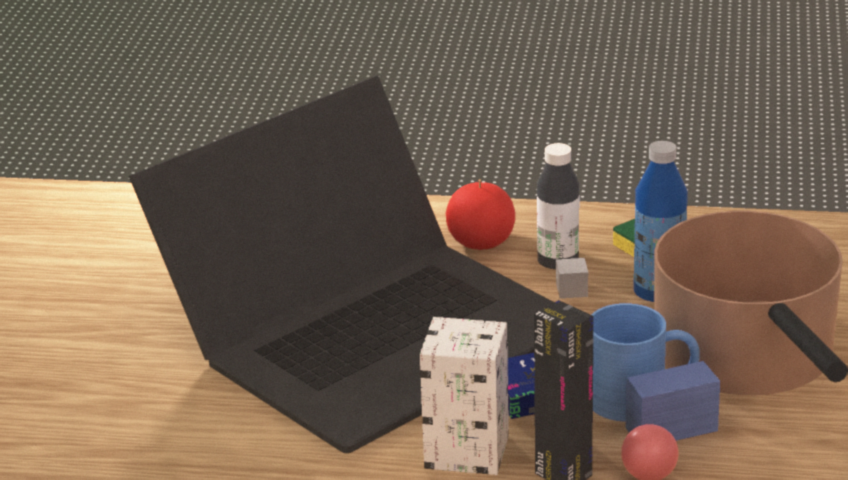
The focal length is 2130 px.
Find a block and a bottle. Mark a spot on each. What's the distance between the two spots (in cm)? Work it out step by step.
Block: at (675, 400), depth ≈ 216.0 cm
Bottle: at (656, 212), depth ≈ 236.6 cm
Gap across the image ≈ 19.4 cm
Depth gap = 236.6 - 216.0 = 20.6 cm
Distance = sqrt(gap across the image^2 + depth gap^2) = sqrt(19.4^2 + 20.6^2) = 28.3 cm
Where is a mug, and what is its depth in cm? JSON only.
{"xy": [628, 352], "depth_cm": 217.6}
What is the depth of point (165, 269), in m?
2.52
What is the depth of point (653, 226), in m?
2.38
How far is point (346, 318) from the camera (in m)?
2.39
